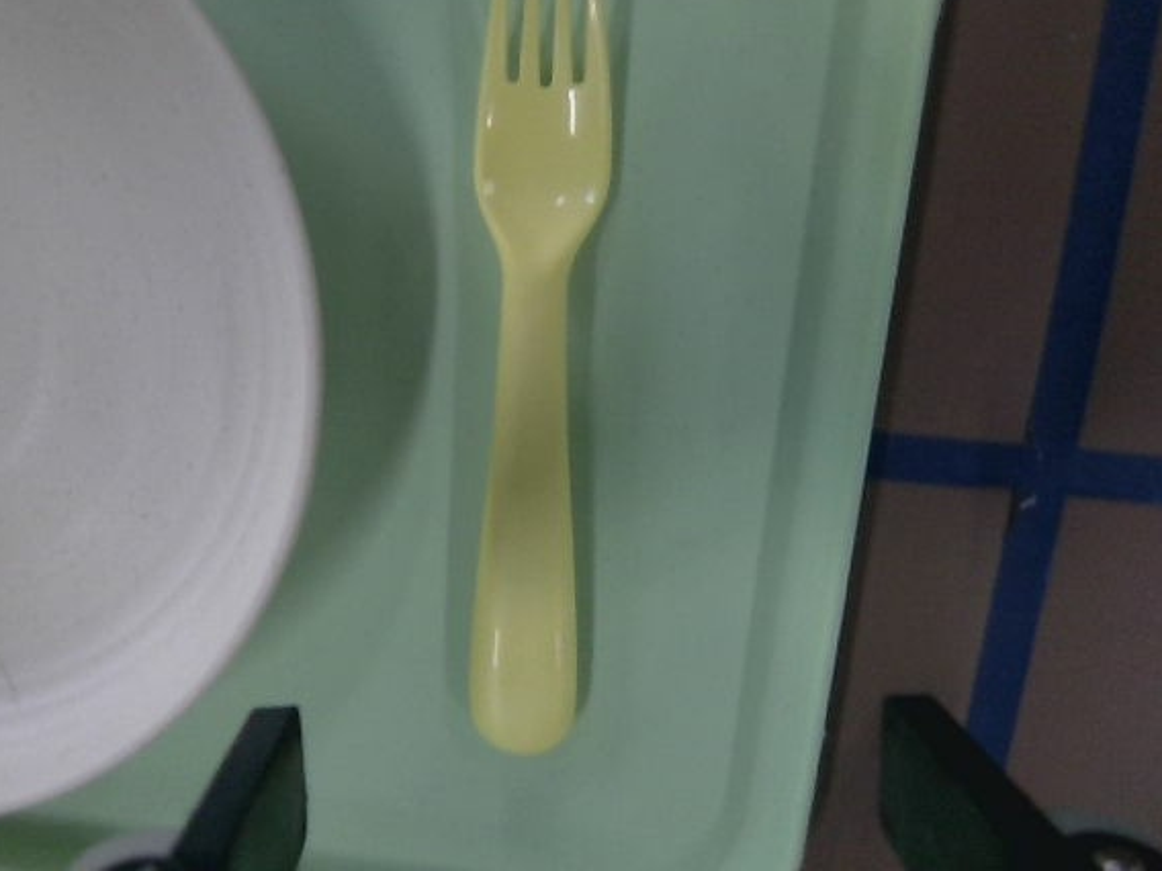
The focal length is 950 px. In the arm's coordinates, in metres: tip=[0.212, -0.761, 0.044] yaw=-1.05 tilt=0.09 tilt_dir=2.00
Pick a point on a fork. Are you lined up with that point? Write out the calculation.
Fork: at (541, 125)
Where the gripper would land: (591, 641)
Error right in the picture ≈ -0.008 m
Error up in the picture ≈ 0.105 m
Picture right, in the arm's axes = (cos(yaw), sin(yaw)) = (cos(-1.05), sin(-1.05)) = (0.498, -0.867)
Picture up, in the arm's axes = (-sin(yaw), cos(yaw)) = (0.867, 0.498)
Move = error right × picture right + error up × picture up = -0.008 × (0.498, -0.867) + 0.105 × (0.867, 0.498) = (0.087, 0.059) m
Goal = tip + move = (0.212, -0.761) + (0.087, 0.059) = (0.299, -0.702) m
Length of the move = √(0.087² + 0.059²) = 0.105 m
Lined up (within 0.02 m)? 0.105 ≥ 0.02, so no
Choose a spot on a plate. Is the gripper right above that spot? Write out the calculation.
Plate: at (91, 340)
Where the gripper would land: (591, 641)
Error right in the picture ≈ -0.102 m
Error up in the picture ≈ 0.065 m
Picture right, in the arm's axes = (cos(yaw), sin(yaw)) = (cos(-1.05), sin(-1.05)) = (0.498, -0.867)
Picture up, in the arm's axes = (-sin(yaw), cos(yaw)) = (0.867, 0.498)
Move = error right × picture right + error up × picture up = -0.102 × (0.498, -0.867) + 0.065 × (0.867, 0.498) = (0.006, 0.121) m
Goal = tip + move = (0.212, -0.761) + (0.006, 0.121) = (0.218, -0.640) m
Length of the move = √(0.006² + 0.121²) = 0.121 m
Lined up (within 0.02 m)? 0.121 ≥ 0.02, so no
